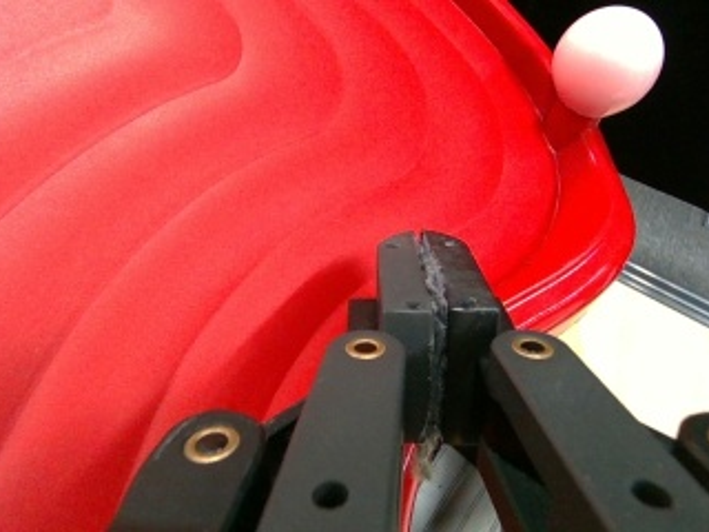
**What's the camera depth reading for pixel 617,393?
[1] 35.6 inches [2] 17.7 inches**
2

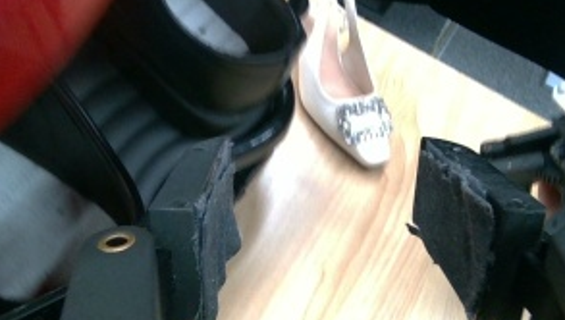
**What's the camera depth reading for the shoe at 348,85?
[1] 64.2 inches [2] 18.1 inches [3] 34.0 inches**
2

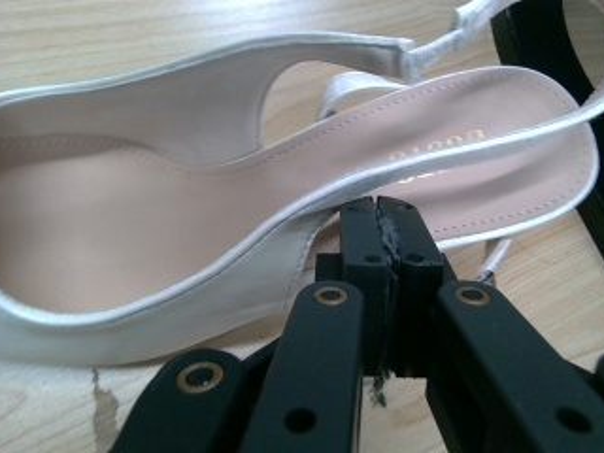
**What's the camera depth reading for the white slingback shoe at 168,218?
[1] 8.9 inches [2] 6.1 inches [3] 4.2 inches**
2

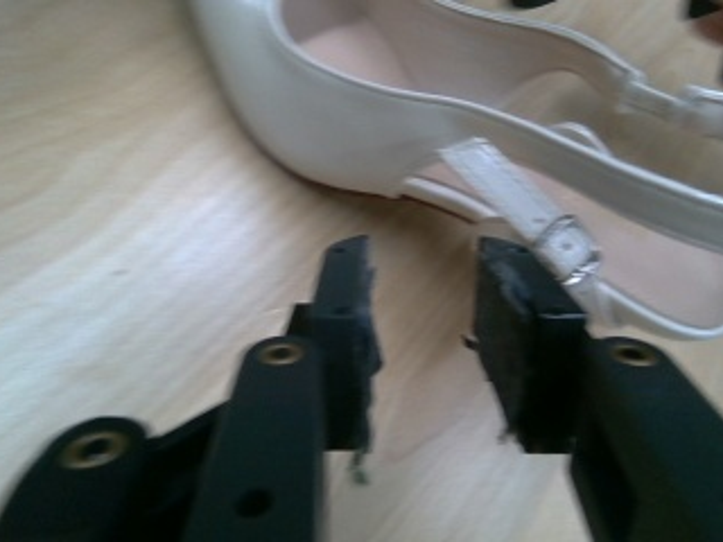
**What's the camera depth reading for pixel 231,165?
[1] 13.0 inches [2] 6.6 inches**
2

